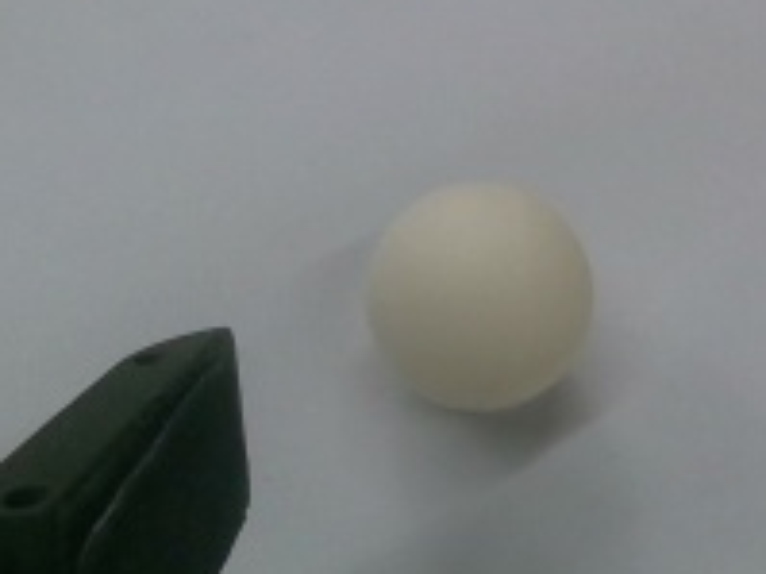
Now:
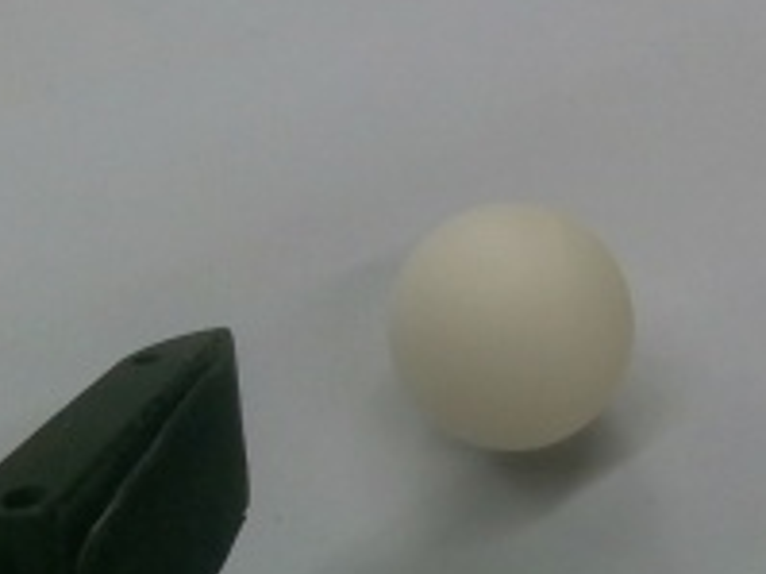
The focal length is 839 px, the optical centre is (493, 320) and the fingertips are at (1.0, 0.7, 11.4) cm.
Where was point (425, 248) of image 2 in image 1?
[398, 226]
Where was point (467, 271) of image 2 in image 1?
[437, 247]
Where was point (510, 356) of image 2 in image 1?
[478, 326]
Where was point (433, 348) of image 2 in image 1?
[408, 321]
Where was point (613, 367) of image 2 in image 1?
[574, 335]
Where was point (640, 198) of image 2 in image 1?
[610, 182]
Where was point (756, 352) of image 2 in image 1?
[725, 331]
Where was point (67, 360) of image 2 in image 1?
[68, 342]
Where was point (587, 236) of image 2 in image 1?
[549, 212]
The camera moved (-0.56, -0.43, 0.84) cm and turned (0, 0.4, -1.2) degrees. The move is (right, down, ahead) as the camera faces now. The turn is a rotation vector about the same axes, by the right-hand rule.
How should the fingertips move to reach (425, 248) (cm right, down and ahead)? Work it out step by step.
Match in image 1: (398, 226)
Lens distortion: small
With the camera's turn undone = (398, 226) rotated by (0, -0.4, 1.2) degrees = (394, 224)
Shift in x = 394 - 425 = -31 px
Pixels from centre = 394 - 493 = -99 px
Depth = (focal length * move right - pixels from centre * move ahead) / shift = (839 * (-0.56) - (-99) * 0.84) / (-31) = (-469.84 - (-83.16)) / (-31) = -386.68 / (-31) = 12.5 cm
Right of the camera = (x - centre x) * depth / focal length = (425 - 493) * 12.5 / 839 = -1.0 cm
Down from the camera = (y - centre y) * depth / focal length = (248 - 320) * 12.5 / 839 = -1.1 cm
From the fingertips = (right, down, depth) - fingertips = (-1.0, -1.1, 12.5) - (1.0, 0.7, 11.4) = (-2.0, -1.8, 1.1) cm
Is that point where the fingertips would close? no
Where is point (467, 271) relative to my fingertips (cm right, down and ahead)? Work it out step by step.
Match in image 1: (437, 247)
Lens distortion: small
With the camera's turn undone = (437, 247) rotated by (0, -0.4, 1.2) degrees = (433, 246)
Shift in x = 433 - 467 = -34 px
Pixels from centre = 433 - 493 = -60 px
Depth = (focal length * move right - pixels from centre * move ahead) / shift = (839 * (-0.56) - (-60) * 0.84) / (-34) = (-469.84 - (-50.4)) / (-34) = -419.44 / (-34) = 12.3 cm
Right of the camera = (x - centre x) * depth / focal length = (467 - 493) * 12.3 / 839 = -0.4 cm
Down from the camera = (y - centre y) * depth / focal length = (271 - 320) * 12.3 / 839 = -0.7 cm
From the fingertips = (right, down, depth) - fingertips = (-0.4, -0.7, 12.3) - (1.0, 0.7, 11.4) = (-1.4, -1.4, 0.9) cm
Is that point where the fingertips would close? maybe
